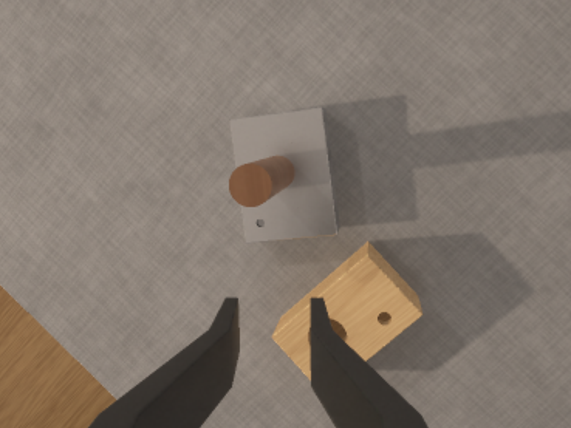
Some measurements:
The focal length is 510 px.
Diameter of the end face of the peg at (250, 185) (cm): 1.7
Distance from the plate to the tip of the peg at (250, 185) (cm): 5.8
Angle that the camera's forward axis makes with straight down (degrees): 14
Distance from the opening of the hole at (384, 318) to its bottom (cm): 0.5
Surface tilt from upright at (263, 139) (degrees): 90
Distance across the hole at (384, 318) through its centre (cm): 0.7
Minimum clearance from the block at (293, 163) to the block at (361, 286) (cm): 1.6
